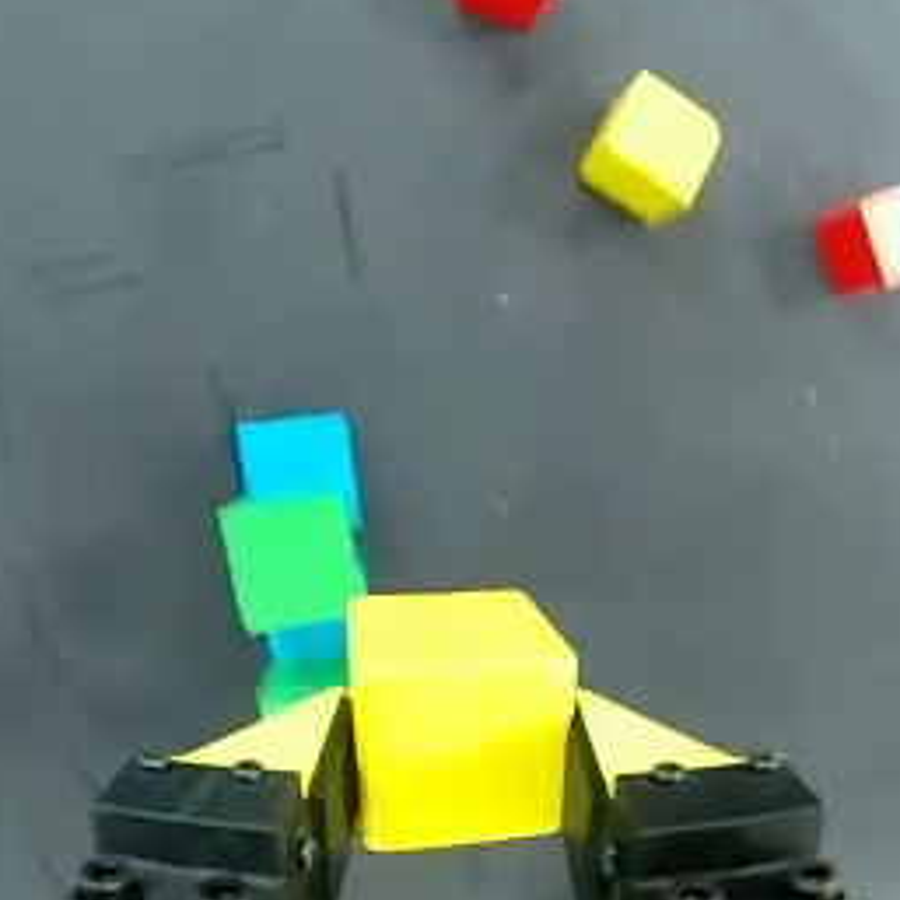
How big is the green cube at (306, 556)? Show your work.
Real size ≈ 3.1 cm
Endpoints: (228, 573), (355, 547)
Apparent size = √((355 − 228)² + (573 − 547)²) = 130 px
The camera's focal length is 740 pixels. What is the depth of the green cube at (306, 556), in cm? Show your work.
Depth = focal length × real size / apparent size = 740 × 3.1 / 130 = 17.6 cm
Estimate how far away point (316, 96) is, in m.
0.226
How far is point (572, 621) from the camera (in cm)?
24.2
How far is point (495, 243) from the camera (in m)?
0.236
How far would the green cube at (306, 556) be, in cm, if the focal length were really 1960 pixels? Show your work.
Depth = focal length × real size / apparent size = 1960 × 3.1 / 130 = 46.7 cm
